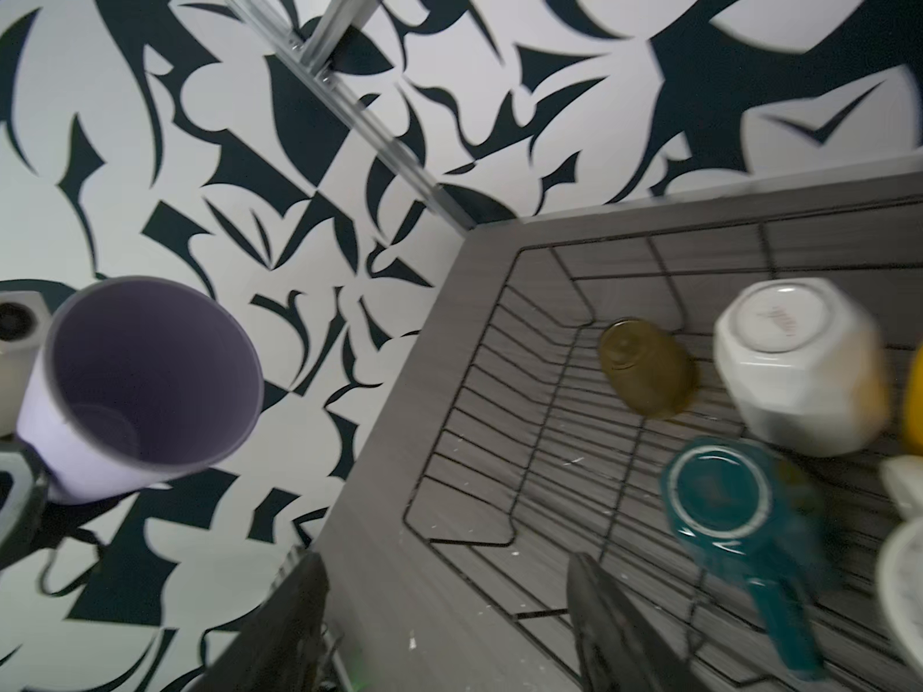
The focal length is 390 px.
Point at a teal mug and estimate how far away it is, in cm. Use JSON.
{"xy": [743, 503], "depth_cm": 20.3}
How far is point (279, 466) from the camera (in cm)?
74.9
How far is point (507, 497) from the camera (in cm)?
47.6
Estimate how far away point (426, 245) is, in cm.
85.5
